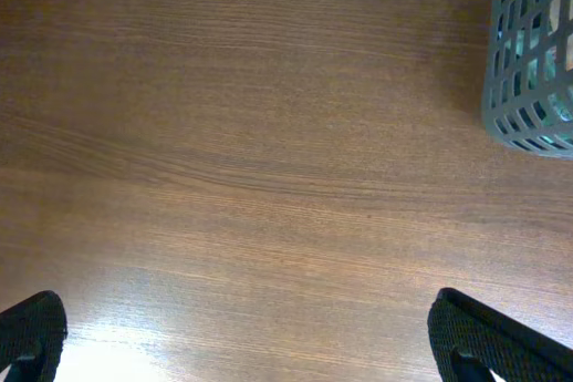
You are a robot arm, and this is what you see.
fingertips to the large dark grey plastic basket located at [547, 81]:
8 inches to the right; 1 inch up; 7 inches forward
